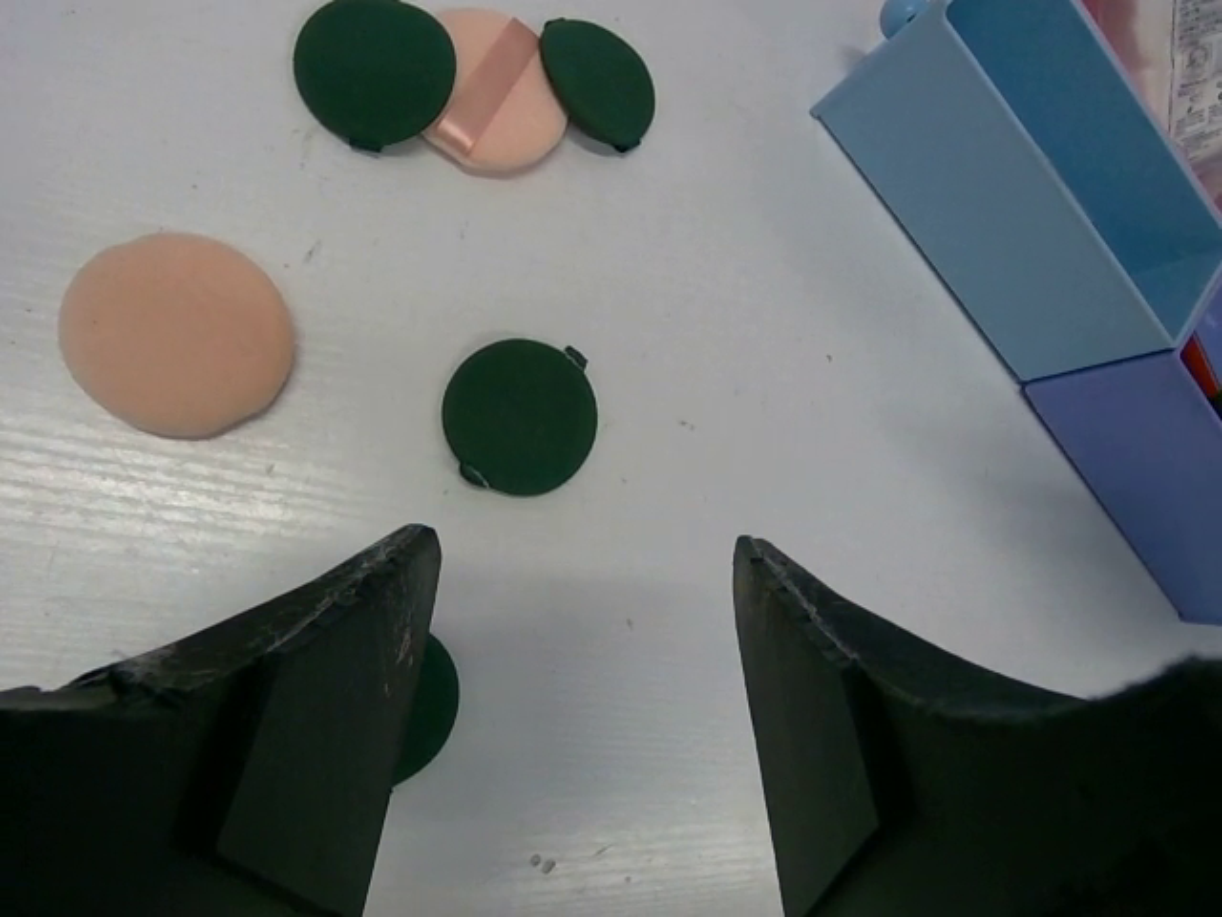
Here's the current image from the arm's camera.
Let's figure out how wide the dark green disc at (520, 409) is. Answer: It's about 2.1 in across.
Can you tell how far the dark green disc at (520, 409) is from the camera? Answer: Its depth is about 10.0 in.
